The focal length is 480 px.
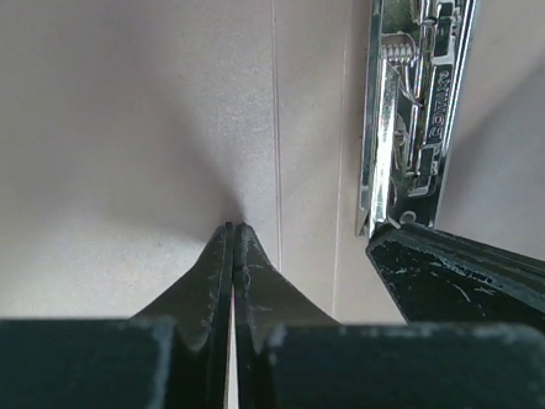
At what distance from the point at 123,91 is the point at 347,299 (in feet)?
0.361

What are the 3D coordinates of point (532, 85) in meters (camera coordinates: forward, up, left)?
(0.153, 0.036, -0.078)

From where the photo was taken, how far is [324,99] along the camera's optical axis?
13.7cm

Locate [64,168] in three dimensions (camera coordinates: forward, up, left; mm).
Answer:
(122, 9, 53)

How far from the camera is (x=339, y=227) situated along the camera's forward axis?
0.164 meters

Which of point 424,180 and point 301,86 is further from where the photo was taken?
point 424,180

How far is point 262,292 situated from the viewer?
9.4cm

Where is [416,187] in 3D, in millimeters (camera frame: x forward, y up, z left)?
(155, 5, -44)

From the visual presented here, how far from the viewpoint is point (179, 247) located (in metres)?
0.146

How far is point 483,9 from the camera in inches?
5.32

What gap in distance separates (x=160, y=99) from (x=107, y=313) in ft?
0.231

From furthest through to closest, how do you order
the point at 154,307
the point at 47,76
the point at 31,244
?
the point at 31,244 → the point at 47,76 → the point at 154,307

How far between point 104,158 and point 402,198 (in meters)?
0.090

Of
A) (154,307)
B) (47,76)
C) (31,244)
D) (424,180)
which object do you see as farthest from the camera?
(424,180)

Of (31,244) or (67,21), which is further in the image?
(31,244)

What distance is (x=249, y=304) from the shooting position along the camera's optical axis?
88 millimetres

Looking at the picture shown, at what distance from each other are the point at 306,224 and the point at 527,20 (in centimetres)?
8.6

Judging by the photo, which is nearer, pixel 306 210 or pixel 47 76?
pixel 47 76

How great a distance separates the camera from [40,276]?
5.36 inches

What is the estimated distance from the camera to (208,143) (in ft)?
0.434

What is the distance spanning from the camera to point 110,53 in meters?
0.111

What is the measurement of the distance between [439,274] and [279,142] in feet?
0.191

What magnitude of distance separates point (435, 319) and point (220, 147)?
7.9 cm
